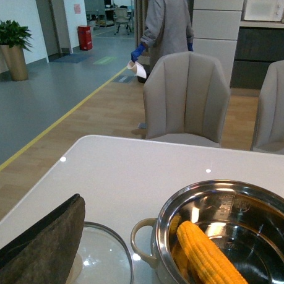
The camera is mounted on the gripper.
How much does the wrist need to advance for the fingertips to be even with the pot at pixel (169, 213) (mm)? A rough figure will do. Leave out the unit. 211
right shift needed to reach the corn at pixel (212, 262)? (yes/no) yes
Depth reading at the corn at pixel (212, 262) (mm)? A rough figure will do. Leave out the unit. 334
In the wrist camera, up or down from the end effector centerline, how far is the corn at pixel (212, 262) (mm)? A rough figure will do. 228 down
